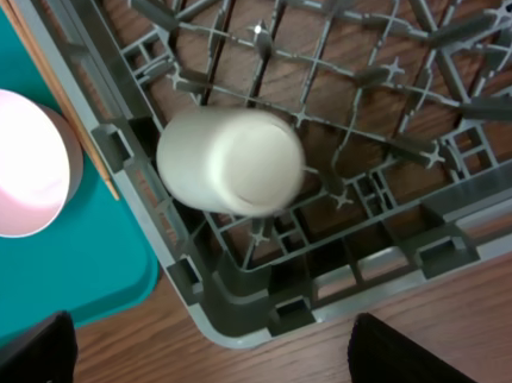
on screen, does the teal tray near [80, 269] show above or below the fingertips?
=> Above
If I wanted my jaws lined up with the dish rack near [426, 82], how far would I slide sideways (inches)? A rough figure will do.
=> 6 inches right
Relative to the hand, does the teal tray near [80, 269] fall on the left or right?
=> Left
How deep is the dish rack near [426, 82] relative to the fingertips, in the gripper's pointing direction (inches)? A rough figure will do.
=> 8 inches
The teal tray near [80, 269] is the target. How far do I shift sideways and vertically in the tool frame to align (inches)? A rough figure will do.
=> 5 inches left / 6 inches down
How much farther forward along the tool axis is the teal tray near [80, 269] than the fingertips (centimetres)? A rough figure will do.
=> 23 centimetres
